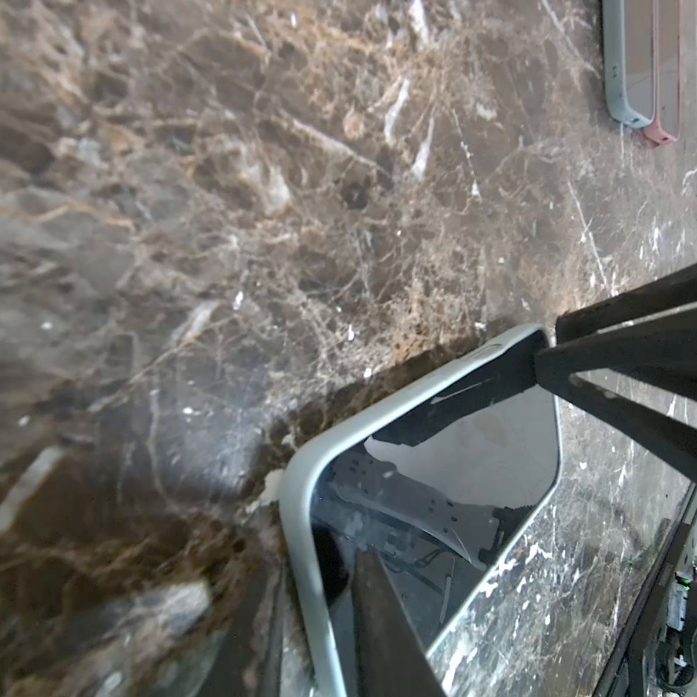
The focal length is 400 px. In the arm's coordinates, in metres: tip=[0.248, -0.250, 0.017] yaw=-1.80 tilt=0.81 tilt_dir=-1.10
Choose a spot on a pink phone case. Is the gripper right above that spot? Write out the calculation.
Pink phone case: at (654, 130)
Where the gripper would land: (314, 581)
Error right in the image ~ 0.328 m
Error up in the image ~ 0.214 m
Image right, in the arm's axes = (cos(yaw), sin(yaw)) = (cos(-1.80), sin(-1.80)) = (-0.227, -0.974)
Image up, in the arm's axes = (-sin(yaw), cos(yaw)) = (0.974, -0.227)
Move = error right * image right + error up * image up = 0.328 * (-0.227, -0.974) + 0.214 * (0.974, -0.227) = (0.134, -0.368) m
Goal = tip + move = (0.248, -0.250) + (0.134, -0.368) = (0.382, -0.618) m
Length of the move = sqrt(0.134**2 + (-0.368)**2) = 0.392 m
Lined up (within 0.02 m)? 0.392 >= 0.02, so no
